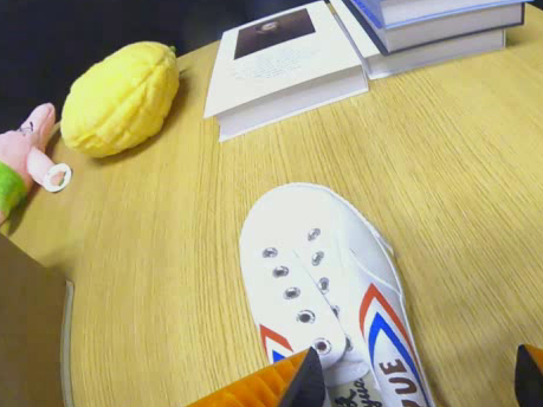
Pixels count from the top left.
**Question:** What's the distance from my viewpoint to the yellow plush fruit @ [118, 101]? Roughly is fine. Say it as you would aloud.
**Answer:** Forty-one centimetres.

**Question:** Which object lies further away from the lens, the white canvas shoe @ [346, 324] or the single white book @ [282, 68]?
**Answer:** The single white book.

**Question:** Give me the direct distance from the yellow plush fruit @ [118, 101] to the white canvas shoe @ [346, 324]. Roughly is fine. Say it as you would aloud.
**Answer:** Thirty-seven centimetres.

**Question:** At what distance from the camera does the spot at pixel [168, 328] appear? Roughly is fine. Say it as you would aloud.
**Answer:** Twenty-seven centimetres.

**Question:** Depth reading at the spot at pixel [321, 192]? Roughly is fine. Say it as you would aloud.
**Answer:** Twenty-four centimetres.

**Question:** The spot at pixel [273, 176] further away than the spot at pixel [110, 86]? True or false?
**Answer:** False.

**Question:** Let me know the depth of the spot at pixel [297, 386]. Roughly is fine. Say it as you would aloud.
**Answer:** Twelve centimetres.

